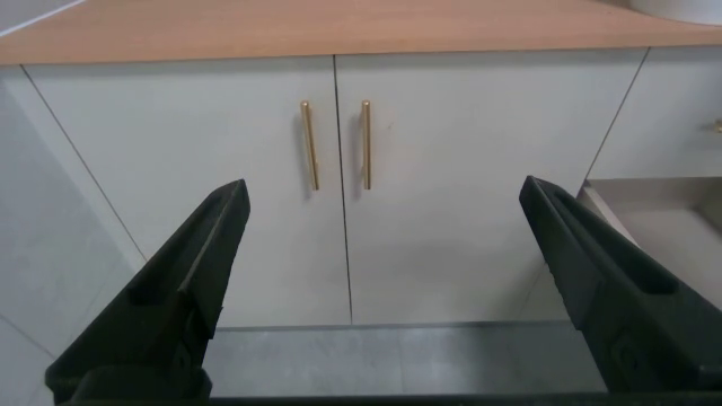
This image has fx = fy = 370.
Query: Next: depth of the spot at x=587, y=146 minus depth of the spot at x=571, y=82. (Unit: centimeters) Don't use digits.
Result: seven centimetres
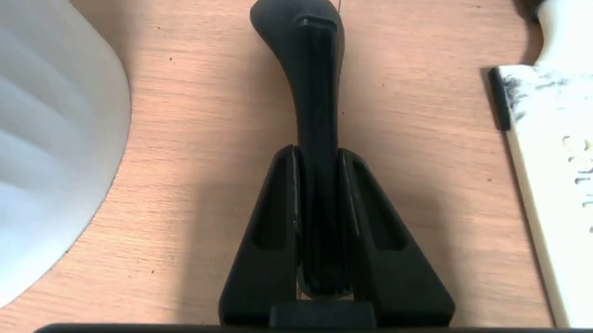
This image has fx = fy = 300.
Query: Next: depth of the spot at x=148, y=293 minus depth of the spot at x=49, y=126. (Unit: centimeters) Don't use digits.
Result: three centimetres
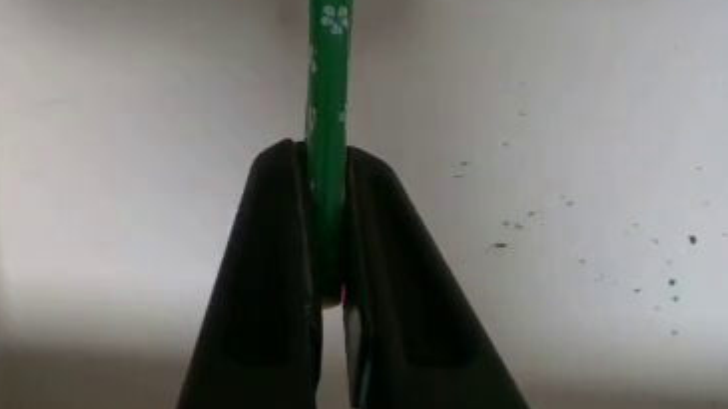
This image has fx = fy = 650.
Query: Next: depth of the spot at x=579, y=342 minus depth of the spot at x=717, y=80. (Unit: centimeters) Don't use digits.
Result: three centimetres
